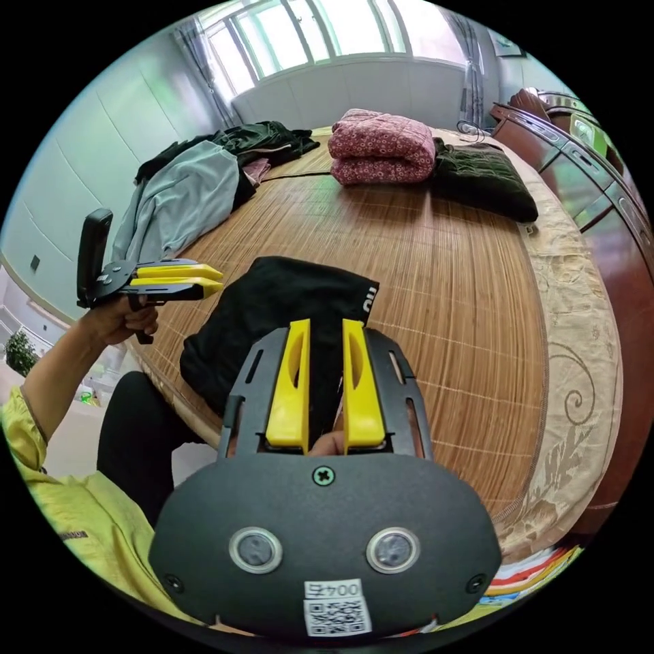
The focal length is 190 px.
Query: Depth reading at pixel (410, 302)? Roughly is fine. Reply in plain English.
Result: About 28cm from the camera.
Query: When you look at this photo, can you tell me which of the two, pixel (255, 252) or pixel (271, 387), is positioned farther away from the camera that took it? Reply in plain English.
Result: Pixel (255, 252) lies farther out.
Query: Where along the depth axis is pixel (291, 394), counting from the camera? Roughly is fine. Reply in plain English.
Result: I'd estimate 7cm.
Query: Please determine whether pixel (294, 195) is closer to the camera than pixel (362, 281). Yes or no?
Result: No.
